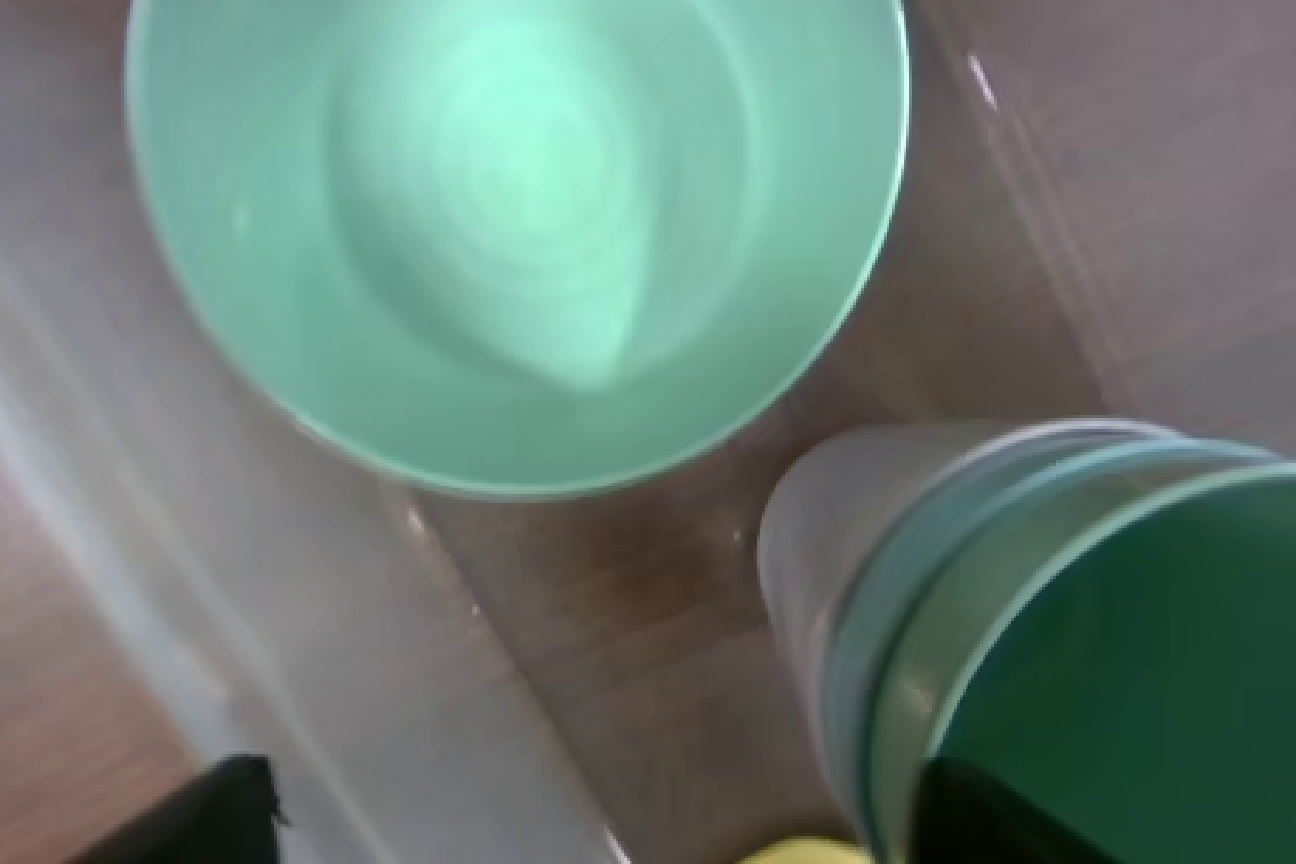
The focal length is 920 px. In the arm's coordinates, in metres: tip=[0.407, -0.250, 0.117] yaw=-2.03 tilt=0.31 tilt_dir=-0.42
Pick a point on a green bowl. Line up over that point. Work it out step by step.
Green bowl: pixel (520, 179)
Going straight down, the gripper lands at: (609, 541)
Gap right in the image ~ -0.018 m
Gap up in the image ~ 0.080 m
Image right, in the arm's axes = (cos(yaw), sin(yaw)) = (cos(-2.03), sin(-2.03)) = (-0.443, -0.896)
Image up, in the arm's axes = (-sin(yaw), cos(yaw)) = (0.896, -0.443)
Move = gap right * image right + gap up * image up = -0.018 * (-0.443, -0.896) + 0.080 * (0.896, -0.443) = (0.080, -0.019) m
Goal = tip + move = (0.407, -0.250) + (0.080, -0.019) = (0.487, -0.269) m
Length of the move = sqrt(0.080**2 + (-0.019)**2) = 0.082 m
Lined up before the move (within 0.02 m)? 0.082 >= 0.02, so no
